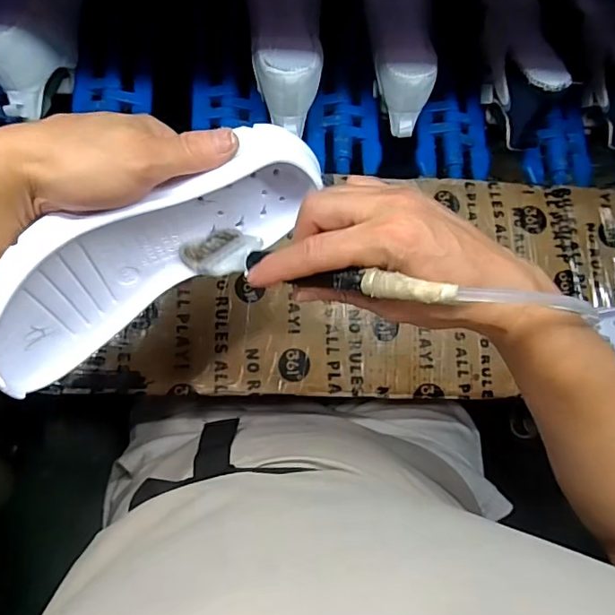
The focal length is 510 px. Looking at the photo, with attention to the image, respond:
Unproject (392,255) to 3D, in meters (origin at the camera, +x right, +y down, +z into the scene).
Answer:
(0.044, -0.027, 0.266)

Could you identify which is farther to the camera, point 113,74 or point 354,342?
point 113,74

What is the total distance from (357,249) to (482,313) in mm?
80

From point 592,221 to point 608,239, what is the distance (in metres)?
0.03

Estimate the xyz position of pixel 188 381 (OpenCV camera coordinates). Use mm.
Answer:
(-120, 74, 519)

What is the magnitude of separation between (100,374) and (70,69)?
37.2cm

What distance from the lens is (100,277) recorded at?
0.33 m

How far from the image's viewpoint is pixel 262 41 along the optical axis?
0.53 m

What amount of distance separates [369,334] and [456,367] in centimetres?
10.1

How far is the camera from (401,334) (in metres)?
0.55

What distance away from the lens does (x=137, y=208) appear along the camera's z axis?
30.3cm

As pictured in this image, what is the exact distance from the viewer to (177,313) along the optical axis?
1.745 feet

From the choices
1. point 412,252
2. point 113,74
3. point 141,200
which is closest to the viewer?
point 412,252

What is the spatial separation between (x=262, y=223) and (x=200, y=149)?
0.08 m

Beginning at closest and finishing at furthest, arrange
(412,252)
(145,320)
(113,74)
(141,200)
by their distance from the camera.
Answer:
(412,252), (141,200), (145,320), (113,74)

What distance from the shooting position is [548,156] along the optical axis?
25.67 inches

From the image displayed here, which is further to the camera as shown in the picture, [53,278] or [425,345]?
[425,345]

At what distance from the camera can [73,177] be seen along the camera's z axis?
0.876ft

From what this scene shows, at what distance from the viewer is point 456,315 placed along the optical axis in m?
0.29

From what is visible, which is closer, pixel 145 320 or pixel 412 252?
pixel 412 252

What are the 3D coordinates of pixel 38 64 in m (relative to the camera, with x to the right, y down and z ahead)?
(-0.284, -0.257, 0.533)

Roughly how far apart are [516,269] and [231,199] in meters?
0.18

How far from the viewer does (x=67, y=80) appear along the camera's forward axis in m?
0.62
